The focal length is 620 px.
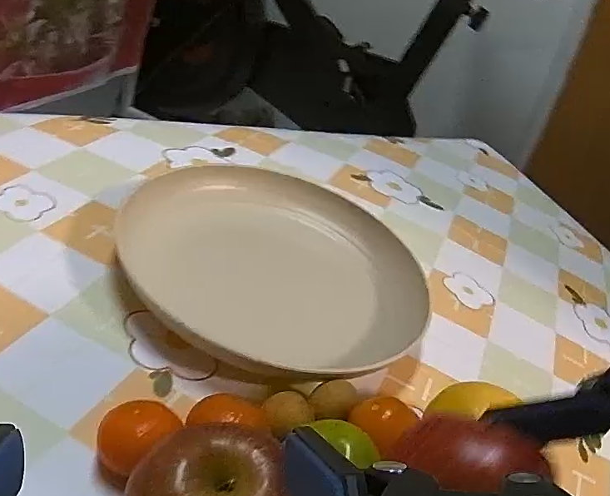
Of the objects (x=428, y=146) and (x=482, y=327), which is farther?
(x=428, y=146)

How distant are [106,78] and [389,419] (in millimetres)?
1207

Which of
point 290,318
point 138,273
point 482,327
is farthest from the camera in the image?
point 482,327

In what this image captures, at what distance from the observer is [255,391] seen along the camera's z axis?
1.013 ft

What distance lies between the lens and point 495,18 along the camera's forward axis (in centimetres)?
142.3

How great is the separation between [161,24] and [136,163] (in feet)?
3.555

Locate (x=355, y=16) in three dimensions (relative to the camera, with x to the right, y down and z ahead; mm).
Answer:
(152, -589, 1528)

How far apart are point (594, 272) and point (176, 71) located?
3.825 ft

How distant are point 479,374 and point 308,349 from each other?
119mm

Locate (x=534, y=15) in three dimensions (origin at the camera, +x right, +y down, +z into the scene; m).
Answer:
(0.586, -0.559, 1.380)

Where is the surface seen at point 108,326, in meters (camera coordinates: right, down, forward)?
(-0.101, 0.041, 0.311)

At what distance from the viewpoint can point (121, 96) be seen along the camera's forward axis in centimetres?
138.4

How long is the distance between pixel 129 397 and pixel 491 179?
19.92 inches

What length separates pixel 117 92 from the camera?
1.364 m

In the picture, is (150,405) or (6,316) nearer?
(150,405)

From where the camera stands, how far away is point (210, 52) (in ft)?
4.647

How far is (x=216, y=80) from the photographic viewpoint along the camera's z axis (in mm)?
1452

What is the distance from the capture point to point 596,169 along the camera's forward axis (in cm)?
93.0

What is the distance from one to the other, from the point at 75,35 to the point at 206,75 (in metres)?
0.388

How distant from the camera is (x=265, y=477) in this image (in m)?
0.203

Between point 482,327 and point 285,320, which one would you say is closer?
point 285,320

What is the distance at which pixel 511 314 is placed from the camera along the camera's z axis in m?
0.449

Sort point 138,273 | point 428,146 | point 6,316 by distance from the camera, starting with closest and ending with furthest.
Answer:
point 6,316, point 138,273, point 428,146
